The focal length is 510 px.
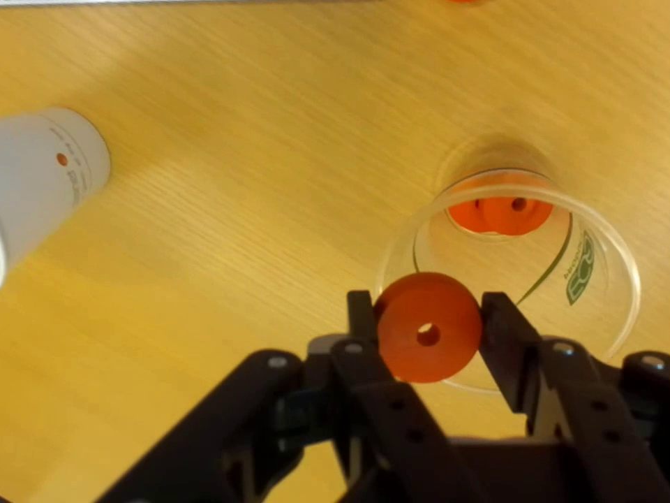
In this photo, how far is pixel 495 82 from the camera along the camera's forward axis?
25.7 cm

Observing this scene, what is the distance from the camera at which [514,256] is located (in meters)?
0.301

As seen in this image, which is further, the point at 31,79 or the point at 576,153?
the point at 31,79

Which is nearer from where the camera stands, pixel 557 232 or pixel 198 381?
pixel 557 232

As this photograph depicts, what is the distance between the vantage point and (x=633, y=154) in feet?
0.846

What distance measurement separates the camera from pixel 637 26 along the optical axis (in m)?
0.231

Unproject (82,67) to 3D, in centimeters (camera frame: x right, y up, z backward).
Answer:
(-15.2, 11.1, -30.9)

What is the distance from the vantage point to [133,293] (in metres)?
0.395

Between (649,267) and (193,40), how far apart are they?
0.283 m

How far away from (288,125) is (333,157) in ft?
0.104

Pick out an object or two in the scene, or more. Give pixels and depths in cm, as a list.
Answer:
- orange circle (426, 302): 16.0 cm

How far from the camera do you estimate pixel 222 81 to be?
11.49 inches

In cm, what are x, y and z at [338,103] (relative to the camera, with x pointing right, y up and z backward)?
(0.2, 8.2, -28.2)

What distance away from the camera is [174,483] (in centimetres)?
8.3

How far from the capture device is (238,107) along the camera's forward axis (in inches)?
11.73

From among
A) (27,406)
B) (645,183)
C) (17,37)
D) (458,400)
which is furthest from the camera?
(27,406)

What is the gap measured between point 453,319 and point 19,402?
51.3 cm

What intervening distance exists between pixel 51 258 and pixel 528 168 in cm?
35.1
